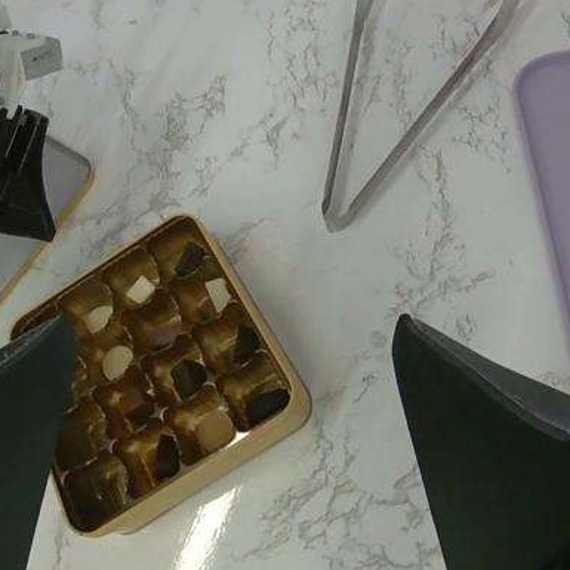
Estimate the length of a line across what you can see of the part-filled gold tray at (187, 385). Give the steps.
Actual size ≈ 18.5 cm
Edges: (79, 280), (206, 483)
Apparent size = √((206 − 79)² + (483 − 280)²) = 239 px
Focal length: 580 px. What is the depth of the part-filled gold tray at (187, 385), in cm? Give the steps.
Depth = focal length × actual size / apparent size = 580 × 18.5 / 239 = 44.9 cm
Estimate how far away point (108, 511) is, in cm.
41.2
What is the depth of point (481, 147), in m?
0.463
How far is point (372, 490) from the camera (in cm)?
38.8
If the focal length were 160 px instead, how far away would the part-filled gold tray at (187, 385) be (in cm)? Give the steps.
Depth = focal length × actual size / apparent size = 160 × 18.5 / 239 = 12.4 cm
